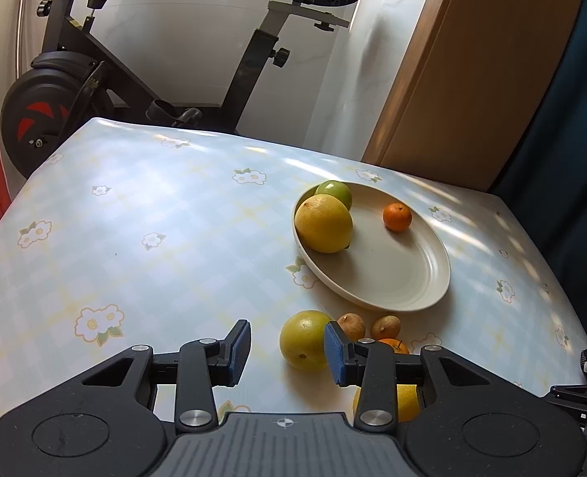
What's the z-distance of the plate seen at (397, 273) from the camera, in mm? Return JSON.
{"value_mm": 336}
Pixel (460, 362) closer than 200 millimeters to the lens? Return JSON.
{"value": true}
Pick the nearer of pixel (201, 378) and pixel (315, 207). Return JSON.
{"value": "pixel (201, 378)"}
